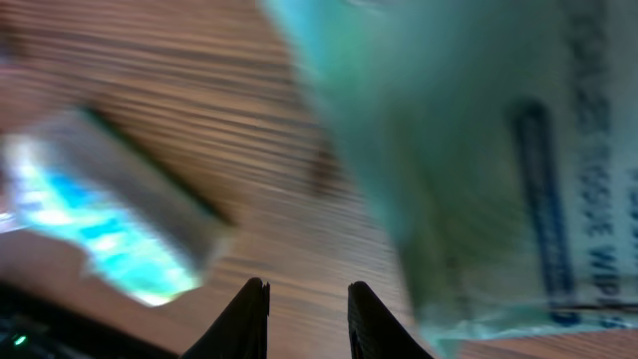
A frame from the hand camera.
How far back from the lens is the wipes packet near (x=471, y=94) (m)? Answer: around 0.069 metres
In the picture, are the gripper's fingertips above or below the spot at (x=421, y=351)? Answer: above
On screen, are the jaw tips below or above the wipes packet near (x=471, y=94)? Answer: below
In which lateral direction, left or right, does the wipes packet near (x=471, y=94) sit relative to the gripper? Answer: right
